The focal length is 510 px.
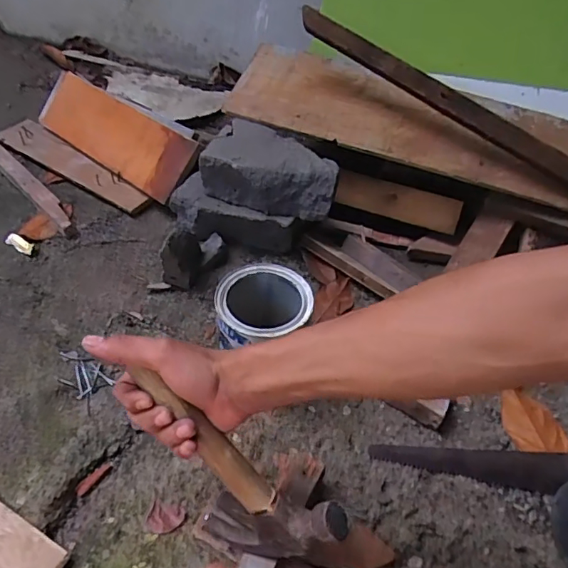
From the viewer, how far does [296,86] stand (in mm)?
803

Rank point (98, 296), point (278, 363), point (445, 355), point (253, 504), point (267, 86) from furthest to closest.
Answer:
point (267, 86), point (98, 296), point (253, 504), point (278, 363), point (445, 355)

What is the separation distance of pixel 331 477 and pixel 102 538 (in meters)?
0.242

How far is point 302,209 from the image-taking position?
0.738 metres

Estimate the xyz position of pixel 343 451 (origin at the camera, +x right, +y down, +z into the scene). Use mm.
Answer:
(68, 191, 600)

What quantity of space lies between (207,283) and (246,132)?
23.5 cm

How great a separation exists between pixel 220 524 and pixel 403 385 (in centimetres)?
23.8

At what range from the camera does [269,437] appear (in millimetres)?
609

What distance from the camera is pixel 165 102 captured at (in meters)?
1.023

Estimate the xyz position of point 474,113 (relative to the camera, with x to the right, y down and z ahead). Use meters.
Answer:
(0.266, -0.238, 0.715)

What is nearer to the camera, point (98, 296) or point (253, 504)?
point (253, 504)

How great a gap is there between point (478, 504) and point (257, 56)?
0.713m

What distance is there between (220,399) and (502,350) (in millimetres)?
207

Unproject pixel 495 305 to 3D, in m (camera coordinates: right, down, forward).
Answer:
(0.127, 0.013, 0.313)

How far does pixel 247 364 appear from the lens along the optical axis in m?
0.394

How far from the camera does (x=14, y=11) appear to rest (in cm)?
111.9

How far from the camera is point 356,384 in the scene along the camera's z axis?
36.8 centimetres

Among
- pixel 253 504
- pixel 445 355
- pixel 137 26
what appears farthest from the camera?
pixel 137 26

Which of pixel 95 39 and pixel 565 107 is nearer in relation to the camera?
pixel 565 107

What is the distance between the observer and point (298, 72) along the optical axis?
81.1cm

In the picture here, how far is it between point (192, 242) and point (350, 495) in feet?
1.235

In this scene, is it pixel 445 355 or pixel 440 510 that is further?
pixel 440 510

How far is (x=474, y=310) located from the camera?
32.0cm
